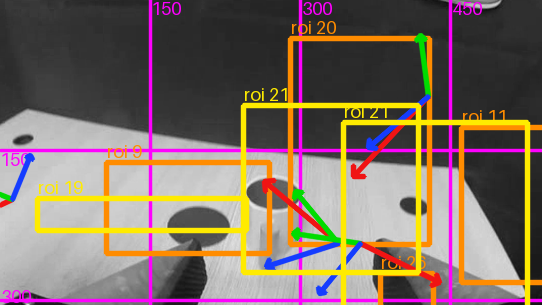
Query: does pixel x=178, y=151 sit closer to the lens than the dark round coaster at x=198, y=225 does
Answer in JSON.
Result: {"estimate": false}
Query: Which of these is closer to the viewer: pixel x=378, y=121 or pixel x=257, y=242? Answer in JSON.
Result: {"estimate": "pixel x=257, y=242"}
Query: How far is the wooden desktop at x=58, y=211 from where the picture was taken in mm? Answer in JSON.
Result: {"estimate_mm": 503}
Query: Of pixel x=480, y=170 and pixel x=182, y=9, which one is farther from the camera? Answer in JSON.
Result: {"estimate": "pixel x=480, y=170"}
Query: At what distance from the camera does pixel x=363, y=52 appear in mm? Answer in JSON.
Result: {"estimate_mm": 540}
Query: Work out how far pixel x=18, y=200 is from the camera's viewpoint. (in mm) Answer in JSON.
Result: {"estimate_mm": 502}
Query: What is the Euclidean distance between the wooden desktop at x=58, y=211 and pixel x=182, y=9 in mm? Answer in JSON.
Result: {"estimate_mm": 486}
